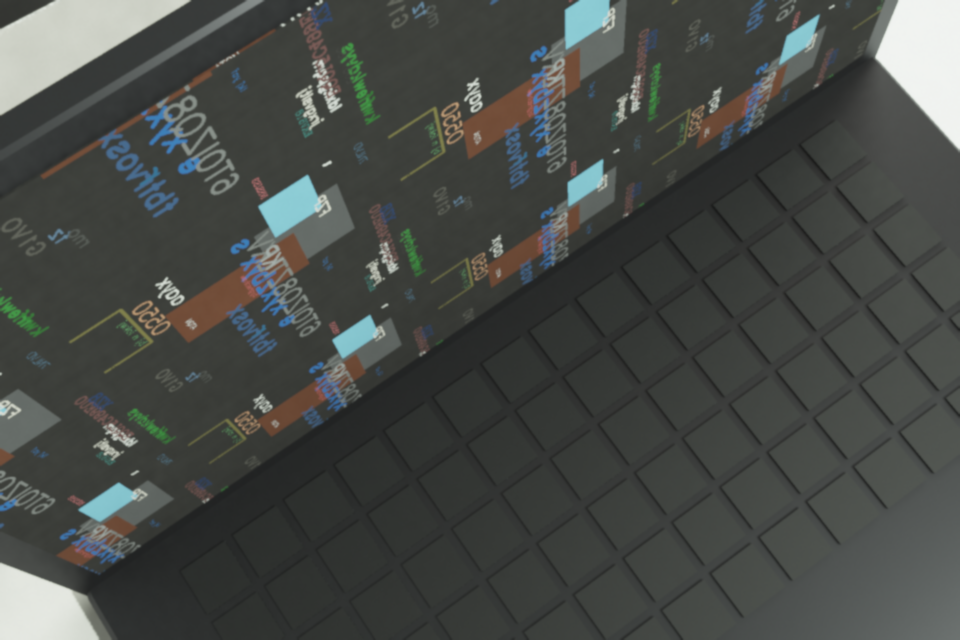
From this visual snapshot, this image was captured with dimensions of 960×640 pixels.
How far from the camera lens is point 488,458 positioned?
1.215ft

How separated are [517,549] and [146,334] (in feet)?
0.489

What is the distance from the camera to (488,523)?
14.35 inches

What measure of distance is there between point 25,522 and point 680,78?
211mm

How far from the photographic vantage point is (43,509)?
0.299 metres

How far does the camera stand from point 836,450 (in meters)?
0.370

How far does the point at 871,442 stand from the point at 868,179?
9.0cm

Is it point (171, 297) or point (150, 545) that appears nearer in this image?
point (171, 297)

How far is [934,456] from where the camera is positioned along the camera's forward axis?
0.368m

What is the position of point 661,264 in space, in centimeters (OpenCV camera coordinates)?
(6.0, -1.8, 38.8)

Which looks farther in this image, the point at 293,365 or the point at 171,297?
the point at 293,365

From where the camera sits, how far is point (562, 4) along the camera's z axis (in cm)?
25.8

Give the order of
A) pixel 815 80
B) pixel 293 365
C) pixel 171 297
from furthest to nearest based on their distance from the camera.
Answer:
1. pixel 815 80
2. pixel 293 365
3. pixel 171 297

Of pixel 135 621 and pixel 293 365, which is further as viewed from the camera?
pixel 135 621

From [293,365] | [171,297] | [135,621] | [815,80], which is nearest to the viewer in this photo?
[171,297]

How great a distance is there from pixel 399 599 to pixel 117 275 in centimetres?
16.1

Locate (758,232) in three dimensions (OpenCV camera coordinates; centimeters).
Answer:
(9.3, -2.9, 39.1)

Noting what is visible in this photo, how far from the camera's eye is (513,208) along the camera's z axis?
1.073ft

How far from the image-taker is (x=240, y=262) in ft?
0.859

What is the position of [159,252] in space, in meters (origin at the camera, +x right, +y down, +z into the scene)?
(-0.066, -0.014, 0.240)

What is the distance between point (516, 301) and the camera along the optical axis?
1.266ft

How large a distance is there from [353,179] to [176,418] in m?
0.086

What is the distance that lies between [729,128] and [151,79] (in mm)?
227
